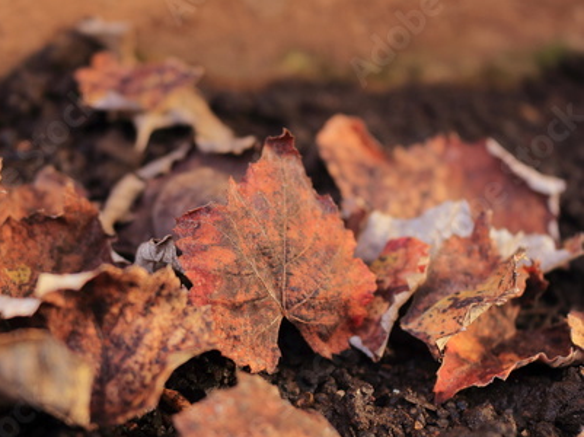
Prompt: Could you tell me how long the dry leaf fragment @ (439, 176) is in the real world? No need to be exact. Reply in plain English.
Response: The longest side of the dry leaf fragment @ (439, 176) is approximately 3 inches.

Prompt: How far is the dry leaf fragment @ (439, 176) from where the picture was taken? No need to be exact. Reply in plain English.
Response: The camera sees the dry leaf fragment @ (439, 176) at a depth of 16 inches.

